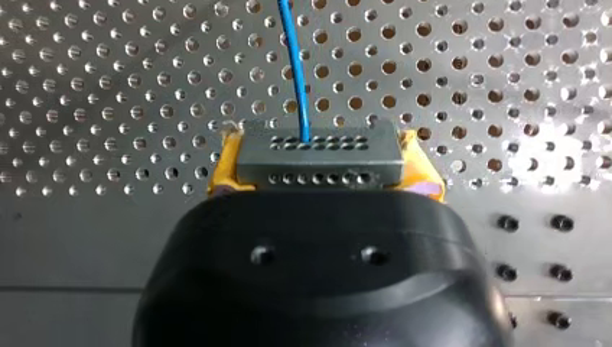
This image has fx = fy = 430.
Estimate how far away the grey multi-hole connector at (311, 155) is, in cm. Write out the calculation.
Real size ≈ 4.3 cm
Edge pixels: (238, 156), (400, 154)
Size in the image = √((400 − 238)² + (156 − 154)²) = 162 px
Depth = focal length × real size / size in the image = 430 × 4.3 / 162 = 11.4 cm
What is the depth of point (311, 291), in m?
0.067
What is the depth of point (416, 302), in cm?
6.6
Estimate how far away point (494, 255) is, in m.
0.260
